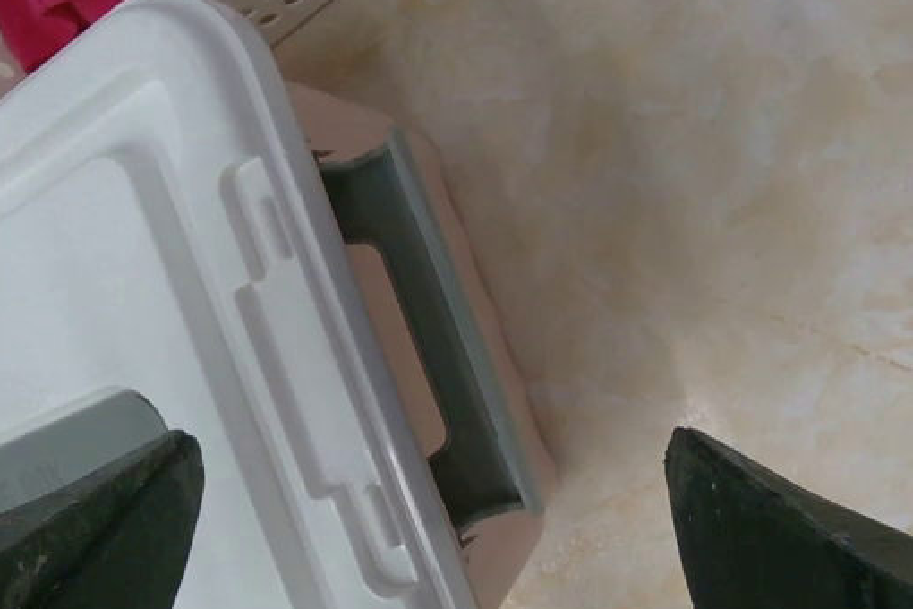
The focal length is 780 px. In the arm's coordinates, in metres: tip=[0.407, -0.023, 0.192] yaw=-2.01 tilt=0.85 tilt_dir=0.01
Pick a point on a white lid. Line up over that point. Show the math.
White lid: pixel (99, 255)
Going straight down, the gripper lands at: (638, 344)
Offset right in the picture ≈ -0.109 m
Offset up in the picture ≈ 0.035 m
Picture right, in the arm's axes = (cos(yaw), sin(yaw)) = (cos(-2.01), sin(-2.01)) = (-0.425, -0.905)
Picture up, in the arm's axes = (-sin(yaw), cos(yaw)) = (0.905, -0.425)
Move = offset right × picture right + offset up × picture up = -0.109 × (-0.425, -0.905) + 0.035 × (0.905, -0.425) = (0.078, 0.084) m
New position = tip + move = (0.407, -0.023) + (0.078, 0.084) = (0.485, 0.061) m
Distance to move = √(0.078² + 0.084²) = 0.115 m
Lined up before moving (within 0.02 m)? 0.115 ≥ 0.02, so no
